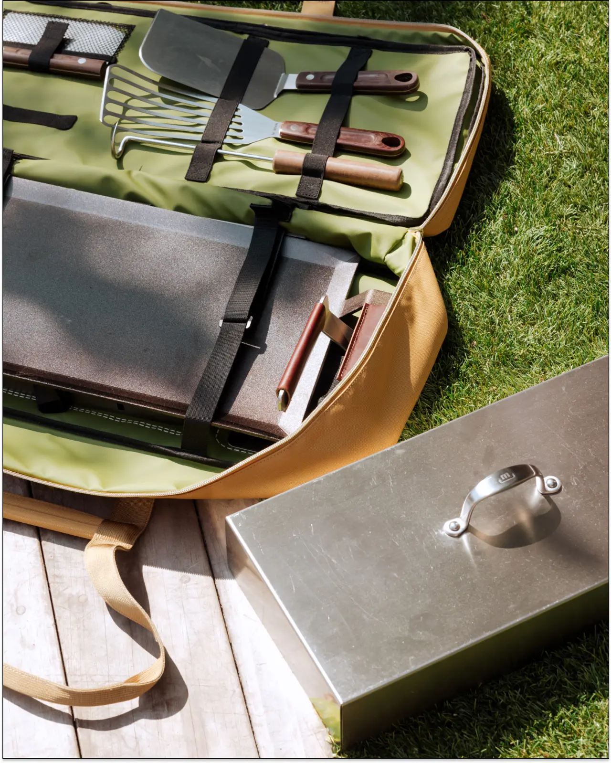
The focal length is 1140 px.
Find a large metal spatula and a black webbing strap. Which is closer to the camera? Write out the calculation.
Large metal spatula: at (196, 113), depth ≈ 123.1 cm
Black webbing strap: at (236, 323), depth ≈ 107.5 cm
Depths: 107.5 < 123.1
Answer: black webbing strap
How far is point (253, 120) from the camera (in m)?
1.221
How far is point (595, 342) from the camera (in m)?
1.137
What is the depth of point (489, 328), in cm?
115.2
